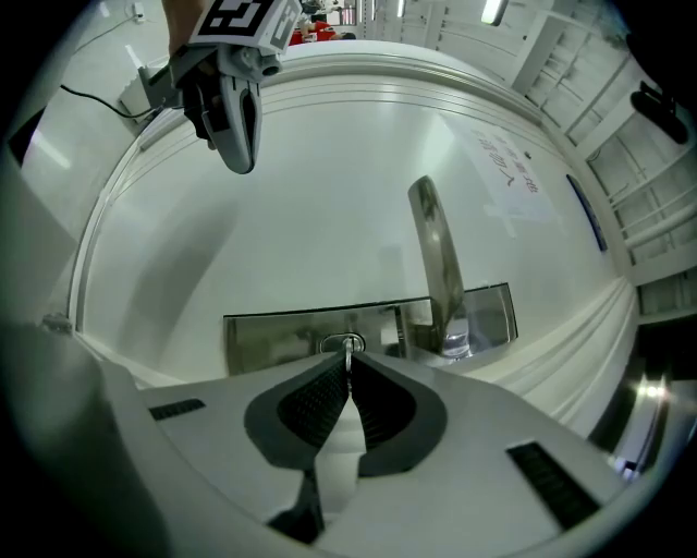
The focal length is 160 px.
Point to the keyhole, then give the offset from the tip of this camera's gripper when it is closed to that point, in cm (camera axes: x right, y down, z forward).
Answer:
(342, 341), offset (0.0, 0.8, 3.9)

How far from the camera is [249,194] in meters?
0.201

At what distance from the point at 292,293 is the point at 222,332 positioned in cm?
9.8

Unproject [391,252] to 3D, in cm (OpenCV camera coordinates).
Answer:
(4.5, -2.5, 17.8)

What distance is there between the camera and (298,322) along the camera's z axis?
0.497 ft

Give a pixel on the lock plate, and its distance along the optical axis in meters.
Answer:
(272,337), 0.148 meters

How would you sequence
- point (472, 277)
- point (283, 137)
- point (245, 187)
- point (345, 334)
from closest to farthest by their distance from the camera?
point (345, 334) < point (472, 277) < point (245, 187) < point (283, 137)

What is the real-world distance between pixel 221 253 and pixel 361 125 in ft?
1.027

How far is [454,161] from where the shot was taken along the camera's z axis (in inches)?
8.62

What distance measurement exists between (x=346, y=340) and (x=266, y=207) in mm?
190

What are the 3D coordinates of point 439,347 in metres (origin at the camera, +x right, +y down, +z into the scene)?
(0.061, 0.050, 0.100)

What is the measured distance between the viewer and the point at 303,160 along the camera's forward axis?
215 millimetres

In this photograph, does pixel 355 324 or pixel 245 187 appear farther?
pixel 245 187

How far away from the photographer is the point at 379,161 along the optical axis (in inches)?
8.40

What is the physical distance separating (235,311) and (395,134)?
36.4 cm

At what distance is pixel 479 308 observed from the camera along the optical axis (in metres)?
0.155

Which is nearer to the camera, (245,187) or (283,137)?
(245,187)

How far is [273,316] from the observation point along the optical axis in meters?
0.156

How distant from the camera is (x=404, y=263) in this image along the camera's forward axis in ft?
0.572
